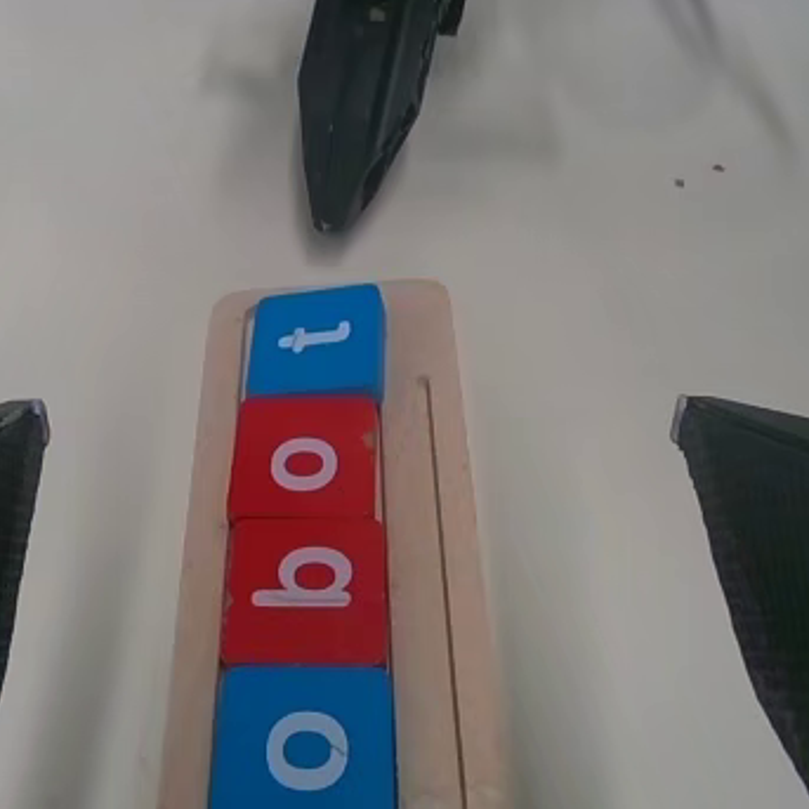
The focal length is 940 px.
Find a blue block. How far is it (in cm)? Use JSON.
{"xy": [300, 779], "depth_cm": 12.9}
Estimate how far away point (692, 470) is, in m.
0.106
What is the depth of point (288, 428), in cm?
16.8
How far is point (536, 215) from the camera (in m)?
0.267
